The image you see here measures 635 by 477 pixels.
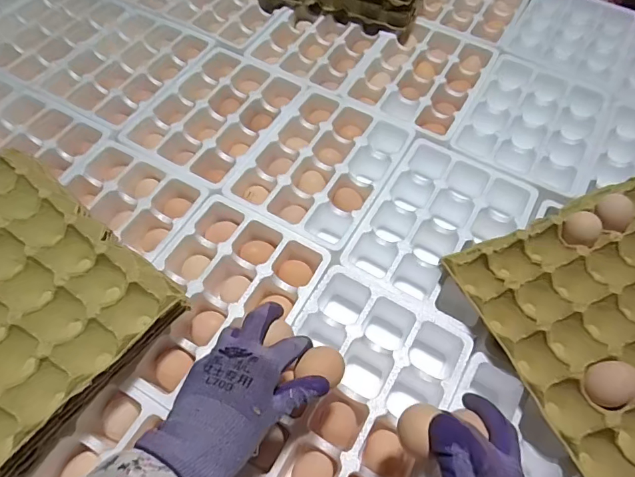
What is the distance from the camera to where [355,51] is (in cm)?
75.4

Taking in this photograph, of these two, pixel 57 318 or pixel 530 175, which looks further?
pixel 530 175

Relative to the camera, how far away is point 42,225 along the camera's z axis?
18.75 inches

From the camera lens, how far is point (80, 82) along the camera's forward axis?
0.672 metres

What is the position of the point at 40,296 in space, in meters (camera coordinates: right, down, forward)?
(-0.291, 0.060, 0.447)

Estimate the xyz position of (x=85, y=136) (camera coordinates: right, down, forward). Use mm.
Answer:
(-345, -152, 633)

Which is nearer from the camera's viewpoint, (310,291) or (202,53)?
(310,291)

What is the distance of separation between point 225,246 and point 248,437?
0.868 feet

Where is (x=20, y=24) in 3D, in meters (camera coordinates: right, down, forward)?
(-0.520, -0.375, 0.747)

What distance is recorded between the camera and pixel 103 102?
651 millimetres

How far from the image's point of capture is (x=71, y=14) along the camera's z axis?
2.501 feet

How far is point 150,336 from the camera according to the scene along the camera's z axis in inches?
16.81

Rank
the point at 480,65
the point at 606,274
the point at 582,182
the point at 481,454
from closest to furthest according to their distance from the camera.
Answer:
the point at 481,454
the point at 606,274
the point at 582,182
the point at 480,65

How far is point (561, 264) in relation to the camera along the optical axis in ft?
1.620

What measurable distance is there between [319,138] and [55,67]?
455mm

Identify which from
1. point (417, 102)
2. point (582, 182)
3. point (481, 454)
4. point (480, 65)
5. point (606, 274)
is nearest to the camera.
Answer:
point (481, 454)

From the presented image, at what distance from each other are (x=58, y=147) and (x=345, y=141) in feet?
1.358

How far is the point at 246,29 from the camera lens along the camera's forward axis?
2.488 feet

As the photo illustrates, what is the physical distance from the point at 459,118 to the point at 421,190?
0.152 meters

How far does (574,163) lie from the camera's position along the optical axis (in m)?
0.609

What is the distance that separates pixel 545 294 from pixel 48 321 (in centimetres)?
52.9

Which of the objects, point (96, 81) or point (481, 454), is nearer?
point (481, 454)

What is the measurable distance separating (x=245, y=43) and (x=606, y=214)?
59.5 cm
